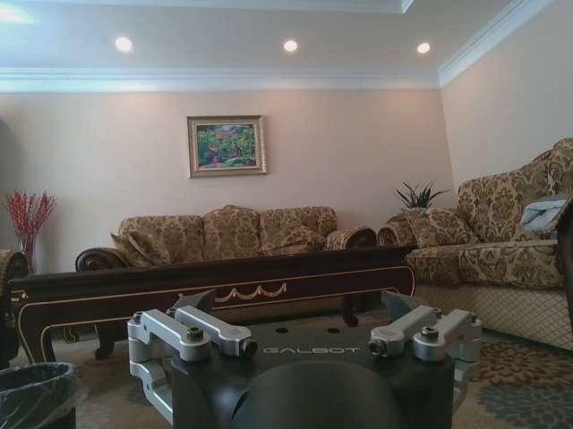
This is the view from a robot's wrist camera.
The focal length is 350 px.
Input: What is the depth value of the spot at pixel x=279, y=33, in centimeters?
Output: About 305.9 cm.
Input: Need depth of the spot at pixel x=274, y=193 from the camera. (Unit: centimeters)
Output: 352.3 cm from the camera.
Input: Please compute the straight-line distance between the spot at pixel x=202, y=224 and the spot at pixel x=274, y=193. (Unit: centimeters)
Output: Estimated: 80.3 cm.
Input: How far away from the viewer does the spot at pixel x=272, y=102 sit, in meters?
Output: I'd estimate 3.639 m.
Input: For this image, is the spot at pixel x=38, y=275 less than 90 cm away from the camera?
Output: No
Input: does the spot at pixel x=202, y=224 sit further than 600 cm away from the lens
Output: No
